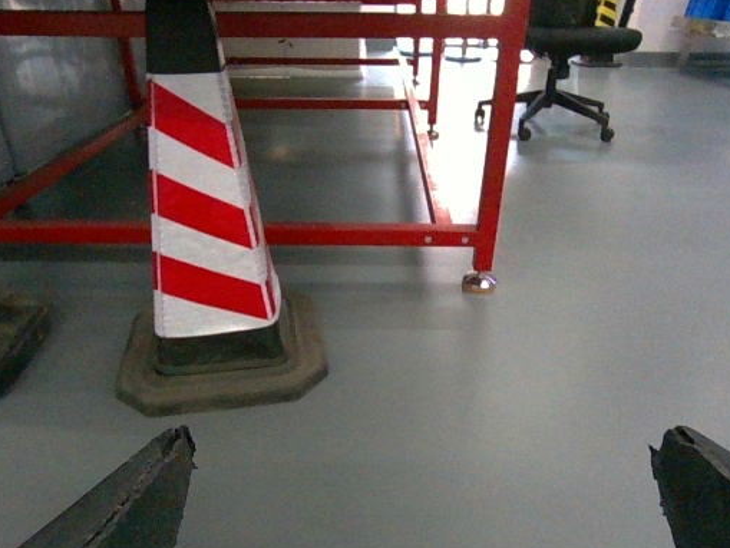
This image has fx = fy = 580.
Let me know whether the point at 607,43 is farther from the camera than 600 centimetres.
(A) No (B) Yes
(A)
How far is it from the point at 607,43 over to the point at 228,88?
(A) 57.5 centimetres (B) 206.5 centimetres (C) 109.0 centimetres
(B)
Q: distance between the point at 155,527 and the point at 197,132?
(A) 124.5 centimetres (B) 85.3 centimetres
(B)
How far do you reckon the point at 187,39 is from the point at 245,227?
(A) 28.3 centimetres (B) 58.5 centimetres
(A)
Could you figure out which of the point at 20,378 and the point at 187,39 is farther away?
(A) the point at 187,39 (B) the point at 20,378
(B)
